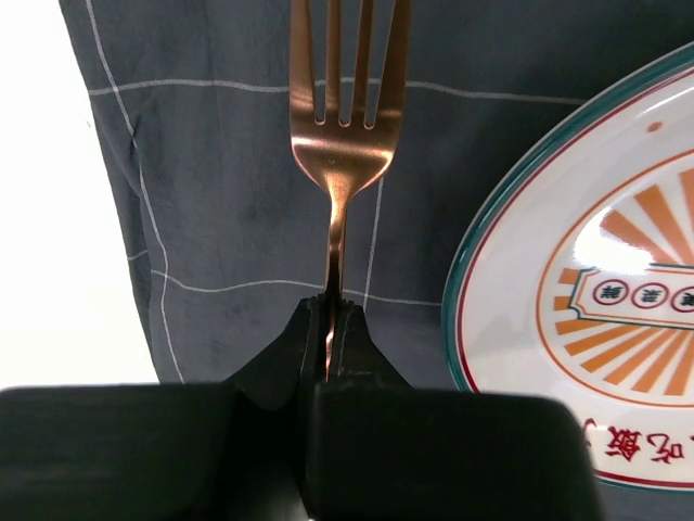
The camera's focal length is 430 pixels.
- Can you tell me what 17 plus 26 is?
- 17 plus 26 is 43.
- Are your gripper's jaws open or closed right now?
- Closed on an object.
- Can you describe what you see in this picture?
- A black gripper holds a copper-coloured utensil with four tines over a dark grey cloth with thin white lines, beside a white plate with a teal rim and orange and red decoration.
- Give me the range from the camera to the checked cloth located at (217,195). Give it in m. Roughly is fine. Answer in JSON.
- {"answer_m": 0.17}
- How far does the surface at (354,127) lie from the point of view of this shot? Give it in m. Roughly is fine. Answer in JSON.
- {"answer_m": 0.12}
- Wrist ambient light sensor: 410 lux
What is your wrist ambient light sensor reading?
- My wrist ambient light sensor reads 410 lux.
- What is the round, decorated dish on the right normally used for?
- Serving food.
